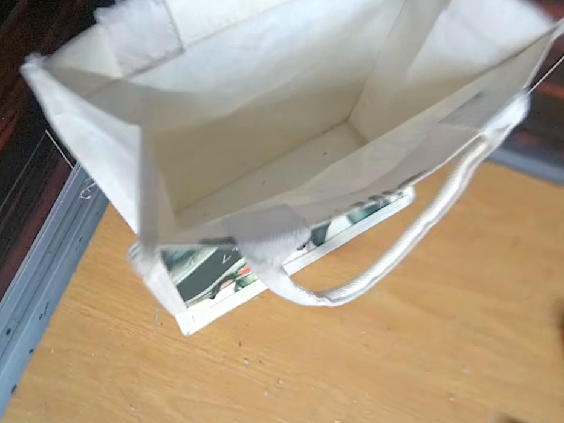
**Question:** Would the point at (211,420) be farther from the viewpoint than the point at (324,136)? (yes/no)
**Answer:** No.

**Question:** The tote bag at (268,109) nearer to the lens than the point at (176,75)? (yes/no)
**Answer:** No.

**Question:** Depth to the point at (26,284), please. Use a full sentence.
**Answer:** The distance between the lens and the point at (26,284) is 17 in.

**Question:** What's the range from the camera to the point at (274,40)? Use a full sentence.
**Answer:** In camera coordinates, the point at (274,40) has a depth of 11 in.

**Question:** Please identify which of the point at (465,52) and the point at (468,265) is nearest the camera. Use a full sentence.
**Answer:** Checking the point at (465,52) against the point at (468,265), the one with less depth is the point at (465,52).

